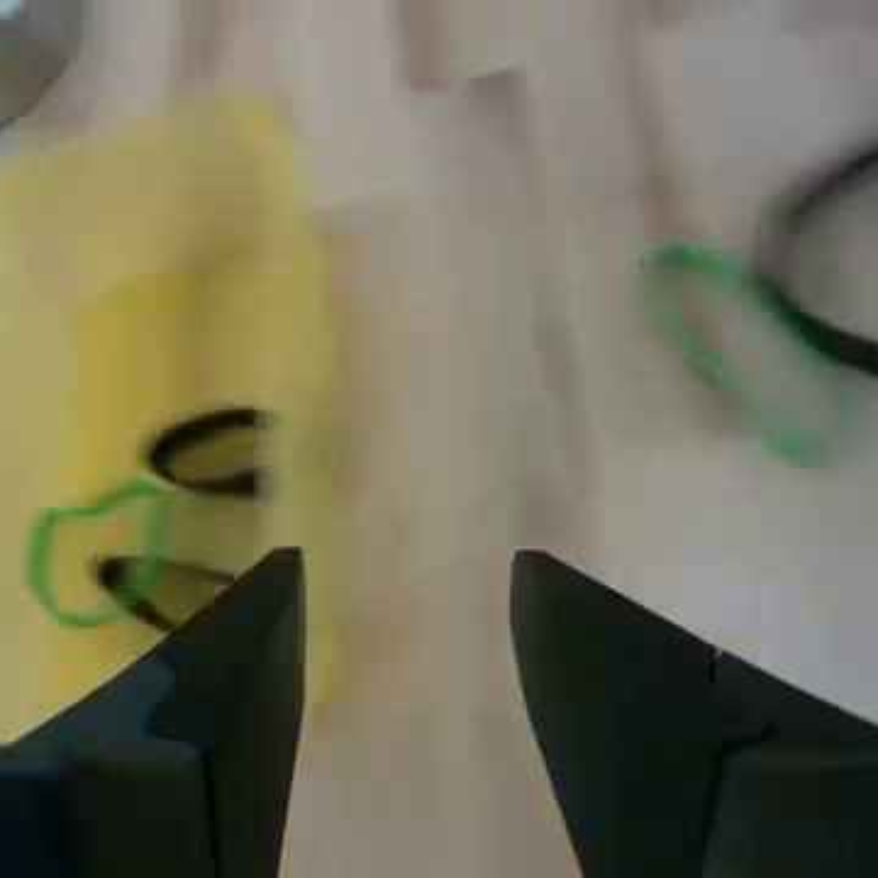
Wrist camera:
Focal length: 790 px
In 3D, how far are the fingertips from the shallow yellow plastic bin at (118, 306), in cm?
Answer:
About 23.0 cm
